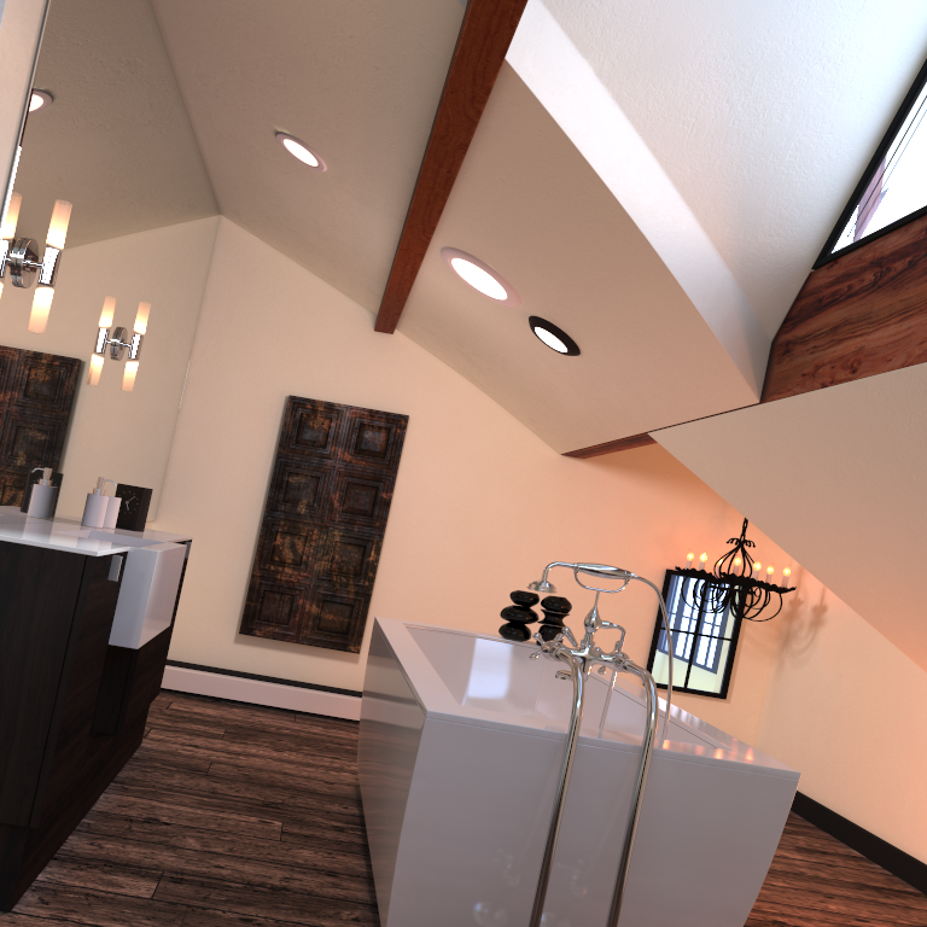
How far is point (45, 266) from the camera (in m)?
2.607
